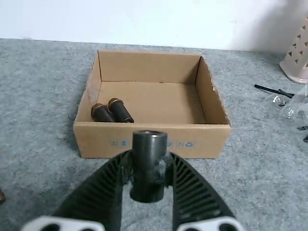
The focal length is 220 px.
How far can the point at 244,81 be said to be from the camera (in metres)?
0.37

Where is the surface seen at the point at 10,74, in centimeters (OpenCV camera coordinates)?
(-22.7, -6.3, 32.9)

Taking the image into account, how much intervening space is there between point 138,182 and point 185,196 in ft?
0.11

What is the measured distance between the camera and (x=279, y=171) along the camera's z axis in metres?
0.24

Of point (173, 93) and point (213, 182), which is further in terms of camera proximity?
point (173, 93)

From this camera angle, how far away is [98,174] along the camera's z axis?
10.2 cm

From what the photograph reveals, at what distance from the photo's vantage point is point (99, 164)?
0.743ft

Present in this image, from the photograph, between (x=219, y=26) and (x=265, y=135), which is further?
(x=219, y=26)

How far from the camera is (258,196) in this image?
0.22 m

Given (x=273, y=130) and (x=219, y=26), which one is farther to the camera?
(x=219, y=26)

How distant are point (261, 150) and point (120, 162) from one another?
0.20 m

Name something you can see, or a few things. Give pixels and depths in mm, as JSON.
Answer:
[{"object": "brown cardboard box", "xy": [96, 139], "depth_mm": 210}, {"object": "black cylindrical sleeve", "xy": [149, 144], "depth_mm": 116}]

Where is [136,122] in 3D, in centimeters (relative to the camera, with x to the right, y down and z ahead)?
(-2.9, 0.8, 27.5)

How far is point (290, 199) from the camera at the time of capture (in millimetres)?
216

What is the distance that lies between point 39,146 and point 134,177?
168mm

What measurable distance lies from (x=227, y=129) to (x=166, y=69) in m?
0.15

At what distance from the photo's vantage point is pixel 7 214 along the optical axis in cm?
18.3

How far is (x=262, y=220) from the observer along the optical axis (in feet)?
0.65
